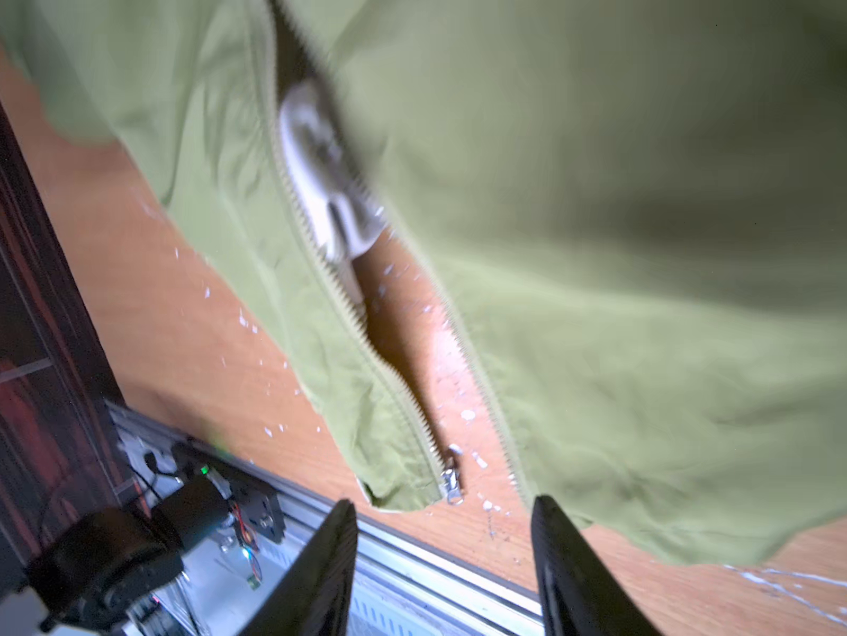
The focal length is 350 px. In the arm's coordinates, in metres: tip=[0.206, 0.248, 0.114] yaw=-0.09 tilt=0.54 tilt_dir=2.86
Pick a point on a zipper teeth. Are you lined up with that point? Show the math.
Zipper teeth: pixel (322, 62)
Spot straight below the gripper: (540, 352)
Gap right in the picture ≈ -0.099 m
Gap up in the picture ≈ 0.122 m
Picture right, in the arm's axes = (cos(yaw), sin(yaw)) = (cos(-0.09), sin(-0.09)) = (0.996, -0.090)
Picture up, in the arm's axes = (-sin(yaw), cos(yaw)) = (0.090, 0.996)
Move = gap right * picture right + gap up * picture up = -0.099 * (0.996, -0.090) + 0.122 * (0.090, 0.996) = (-0.088, 0.130) m
Goal = tip + move = (0.206, 0.248) + (-0.088, 0.130) = (0.118, 0.378) m
Distance to move = sqrt((-0.088)^2 + 0.130^2) = 0.157 m
Lined up (within 0.02 m)? 0.157 >= 0.02, so no
